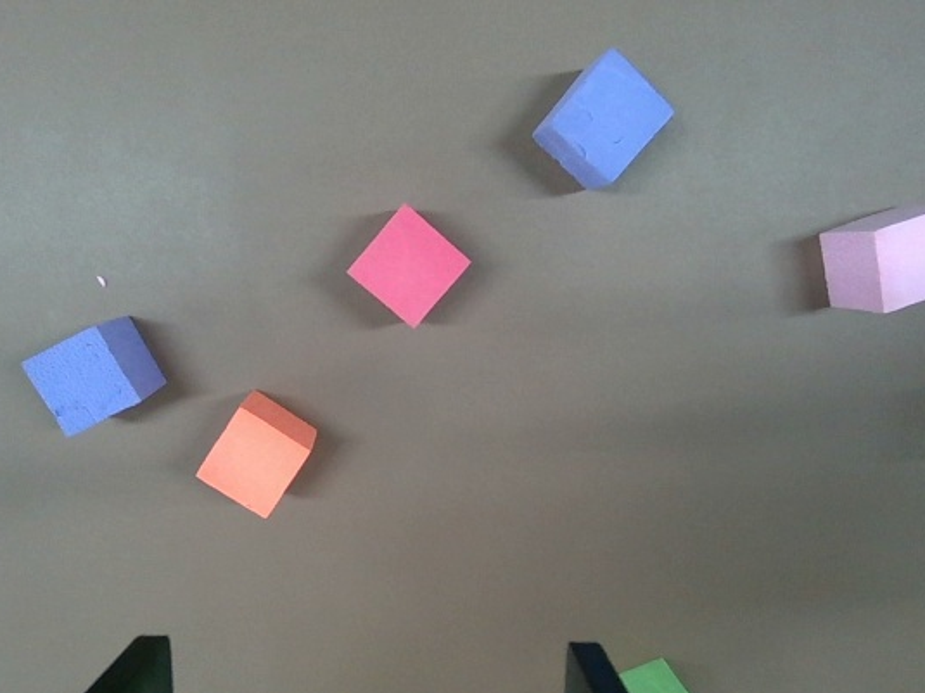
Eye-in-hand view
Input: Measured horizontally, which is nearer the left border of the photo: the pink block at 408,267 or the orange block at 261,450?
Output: The orange block
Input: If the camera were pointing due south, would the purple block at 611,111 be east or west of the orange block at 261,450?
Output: West
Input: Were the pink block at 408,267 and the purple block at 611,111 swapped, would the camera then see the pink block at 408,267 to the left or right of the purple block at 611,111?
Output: Right
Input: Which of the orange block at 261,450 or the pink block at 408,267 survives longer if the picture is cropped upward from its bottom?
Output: The pink block
